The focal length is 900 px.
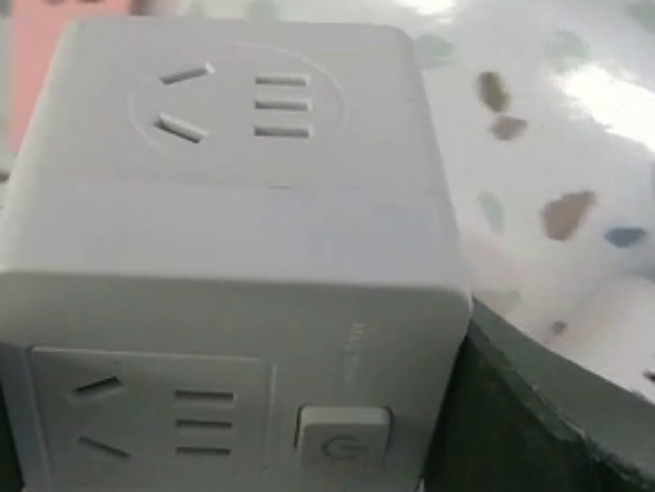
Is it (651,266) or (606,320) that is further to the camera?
(651,266)

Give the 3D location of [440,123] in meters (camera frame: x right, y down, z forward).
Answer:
(0.038, -0.042, 0.305)

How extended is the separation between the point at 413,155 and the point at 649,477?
2.39 inches

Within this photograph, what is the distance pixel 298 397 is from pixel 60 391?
0.031m

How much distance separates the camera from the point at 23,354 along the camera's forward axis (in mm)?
110

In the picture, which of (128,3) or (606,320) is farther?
(128,3)

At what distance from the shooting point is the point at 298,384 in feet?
0.374

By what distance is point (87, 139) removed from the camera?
4.58 inches

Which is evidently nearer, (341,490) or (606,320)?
(341,490)

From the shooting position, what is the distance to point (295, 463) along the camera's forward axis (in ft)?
0.409

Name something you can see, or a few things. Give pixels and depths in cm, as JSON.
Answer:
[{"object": "white cube adapter", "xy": [227, 239], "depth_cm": 10.6}]

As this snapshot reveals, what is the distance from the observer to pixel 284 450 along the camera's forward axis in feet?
0.403

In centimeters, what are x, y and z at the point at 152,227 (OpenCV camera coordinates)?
(-2.1, -0.2, 10.6)

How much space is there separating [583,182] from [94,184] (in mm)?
212

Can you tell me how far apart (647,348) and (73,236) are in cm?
18.0

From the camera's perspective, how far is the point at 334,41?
0.453 ft

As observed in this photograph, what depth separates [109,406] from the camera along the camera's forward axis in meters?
0.116

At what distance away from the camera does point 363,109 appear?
0.126 metres
